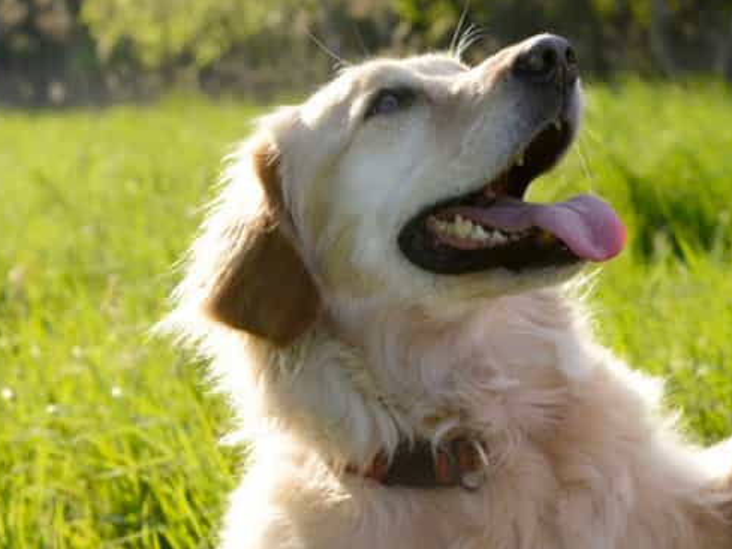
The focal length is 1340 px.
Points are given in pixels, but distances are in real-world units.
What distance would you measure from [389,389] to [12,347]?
2575mm

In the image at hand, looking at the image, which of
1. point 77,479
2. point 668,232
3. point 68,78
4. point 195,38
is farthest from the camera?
point 195,38

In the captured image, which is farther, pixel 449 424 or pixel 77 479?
pixel 77 479

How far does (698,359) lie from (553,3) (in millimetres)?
25803

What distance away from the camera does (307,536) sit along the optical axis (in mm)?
2193

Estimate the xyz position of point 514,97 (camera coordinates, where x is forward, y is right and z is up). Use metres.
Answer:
(2.46, 0.27, 0.32)

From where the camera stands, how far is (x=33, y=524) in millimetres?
3028

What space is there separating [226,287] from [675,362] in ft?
4.76

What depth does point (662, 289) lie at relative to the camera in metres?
4.28

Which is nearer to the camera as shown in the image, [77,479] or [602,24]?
[77,479]

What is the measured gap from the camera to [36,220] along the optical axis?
721cm

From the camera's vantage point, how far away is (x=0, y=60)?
34.7 m

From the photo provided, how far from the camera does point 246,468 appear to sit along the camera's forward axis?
299 cm

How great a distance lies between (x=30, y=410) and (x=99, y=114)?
50.7 feet

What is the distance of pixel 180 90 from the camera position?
63.9 ft

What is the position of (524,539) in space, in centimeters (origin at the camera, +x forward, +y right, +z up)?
(216, 26, -43)

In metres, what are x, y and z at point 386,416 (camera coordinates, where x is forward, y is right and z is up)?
(2.39, 0.04, -0.25)

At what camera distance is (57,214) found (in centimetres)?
742

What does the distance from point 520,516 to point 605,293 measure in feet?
7.75

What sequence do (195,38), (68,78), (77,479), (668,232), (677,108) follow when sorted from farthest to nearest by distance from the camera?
1. (195,38)
2. (68,78)
3. (677,108)
4. (668,232)
5. (77,479)

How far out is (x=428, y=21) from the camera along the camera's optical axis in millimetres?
28458

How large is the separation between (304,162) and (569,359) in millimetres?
689

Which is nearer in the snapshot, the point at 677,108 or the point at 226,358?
the point at 226,358
